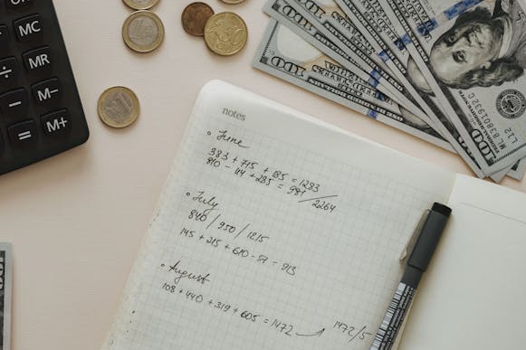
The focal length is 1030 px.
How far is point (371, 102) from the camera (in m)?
0.564
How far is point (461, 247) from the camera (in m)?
0.544
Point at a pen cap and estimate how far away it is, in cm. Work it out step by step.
Pixel: (429, 237)
Endpoints: (416, 268), (443, 204)
Size in the image = √((443 - 416)² + (268 - 204)²) = 69 px
Real size ≈ 3.6 cm
Depth = focal length × real size / size in the image = 1030 × 3.6 / 69 = 53.7 cm
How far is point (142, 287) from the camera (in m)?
0.556
